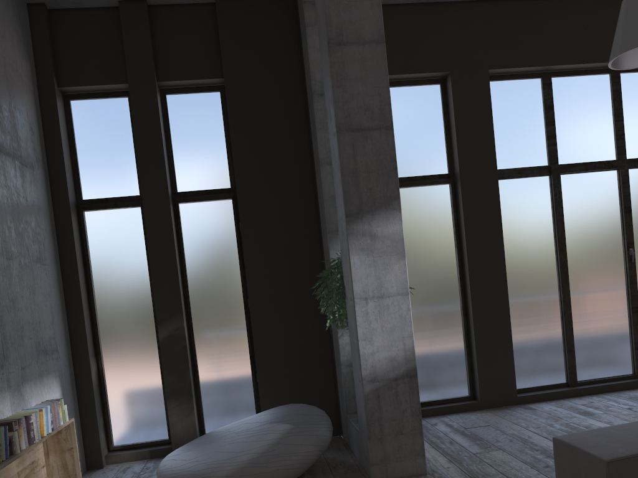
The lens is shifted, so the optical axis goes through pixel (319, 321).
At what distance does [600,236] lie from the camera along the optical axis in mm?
7332

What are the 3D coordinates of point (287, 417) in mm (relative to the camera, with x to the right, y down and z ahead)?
(-293, 900, 5081)

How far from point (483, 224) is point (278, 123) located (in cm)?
283

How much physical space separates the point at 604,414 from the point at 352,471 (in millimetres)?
3103

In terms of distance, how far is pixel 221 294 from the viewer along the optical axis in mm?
6552

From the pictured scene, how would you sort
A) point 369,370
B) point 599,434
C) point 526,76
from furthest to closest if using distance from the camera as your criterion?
point 526,76 > point 369,370 > point 599,434

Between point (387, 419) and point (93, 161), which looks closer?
point (387, 419)

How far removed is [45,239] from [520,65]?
601 cm

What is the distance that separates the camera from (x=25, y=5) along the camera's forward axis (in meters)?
5.83

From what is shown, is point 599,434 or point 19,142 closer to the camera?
point 599,434

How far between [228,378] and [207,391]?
0.98 ft

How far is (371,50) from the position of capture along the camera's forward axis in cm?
466

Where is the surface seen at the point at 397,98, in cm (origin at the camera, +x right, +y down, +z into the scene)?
(100, -283, 692)

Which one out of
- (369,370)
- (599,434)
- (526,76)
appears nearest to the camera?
(599,434)

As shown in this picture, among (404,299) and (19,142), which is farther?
(19,142)

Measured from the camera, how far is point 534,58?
22.7 feet

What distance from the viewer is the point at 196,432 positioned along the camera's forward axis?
626 centimetres

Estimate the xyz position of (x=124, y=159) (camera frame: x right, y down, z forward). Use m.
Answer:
(-2.27, -1.88, 6.36)

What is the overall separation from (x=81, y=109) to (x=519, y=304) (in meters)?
5.90

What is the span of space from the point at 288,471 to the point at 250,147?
3.66 m

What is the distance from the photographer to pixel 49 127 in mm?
5931

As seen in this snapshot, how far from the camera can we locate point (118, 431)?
254 inches

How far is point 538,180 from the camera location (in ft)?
23.6
